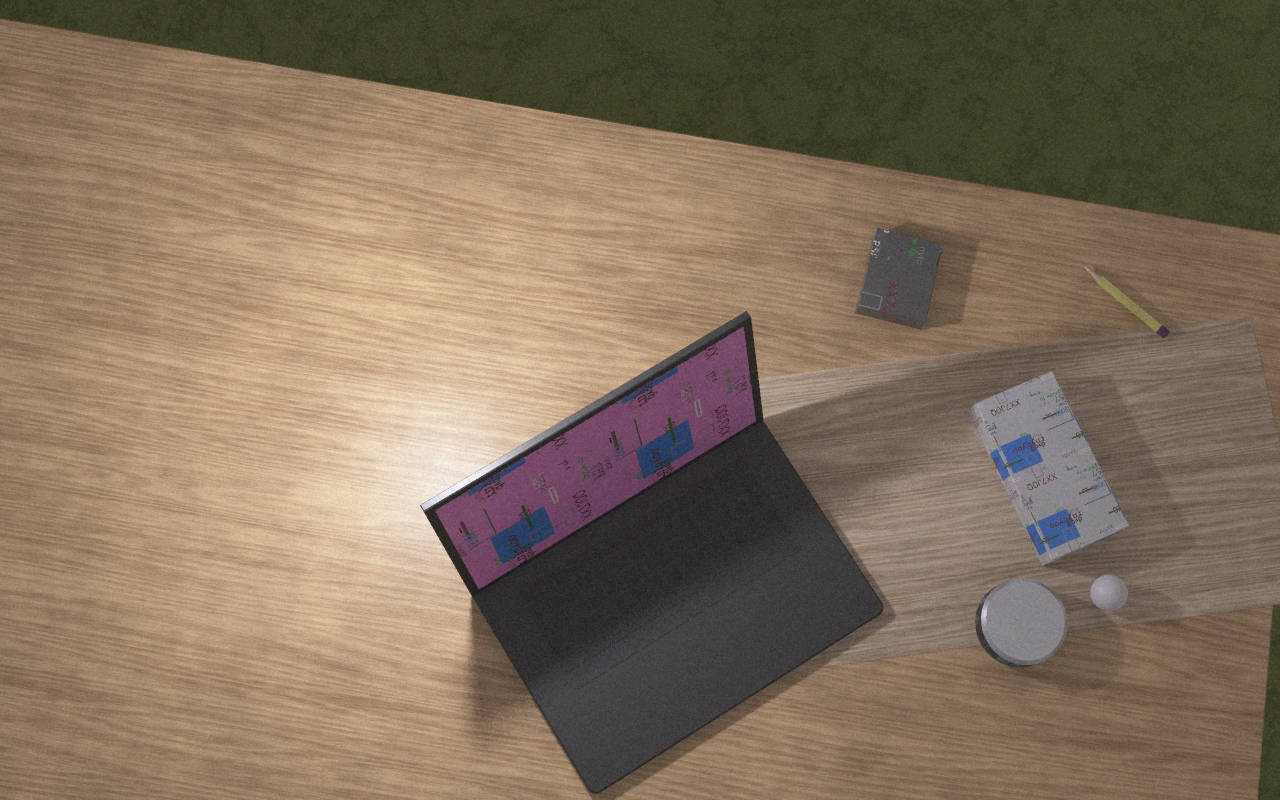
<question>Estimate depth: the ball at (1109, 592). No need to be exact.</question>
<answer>1.7 m</answer>
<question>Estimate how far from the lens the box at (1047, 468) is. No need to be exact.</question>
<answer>1.7 m</answer>
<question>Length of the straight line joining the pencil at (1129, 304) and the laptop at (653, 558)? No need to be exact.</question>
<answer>0.6 m</answer>
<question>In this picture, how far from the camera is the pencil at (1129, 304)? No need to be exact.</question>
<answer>1.8 m</answer>
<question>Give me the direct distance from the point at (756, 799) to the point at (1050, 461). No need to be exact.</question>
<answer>0.4 m</answer>
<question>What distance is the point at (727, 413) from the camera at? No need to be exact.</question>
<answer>1.7 m</answer>
